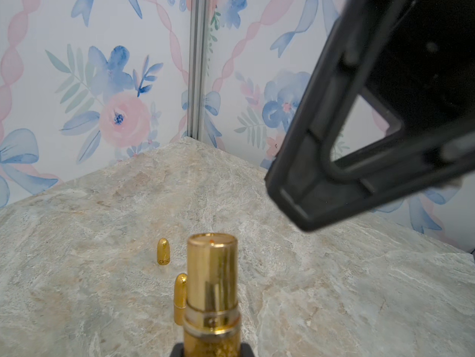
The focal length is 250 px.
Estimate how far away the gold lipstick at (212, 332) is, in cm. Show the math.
Physical size ≈ 1.6 cm
Endpoints: (184, 332), (239, 332)
Apparent size = 239 - 184 = 55 px
Depth = focal length × physical size / apparent size = 250 × 1.6 / 55 = 7.3 cm
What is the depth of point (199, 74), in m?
0.695
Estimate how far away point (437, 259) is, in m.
0.439
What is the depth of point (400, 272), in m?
0.409
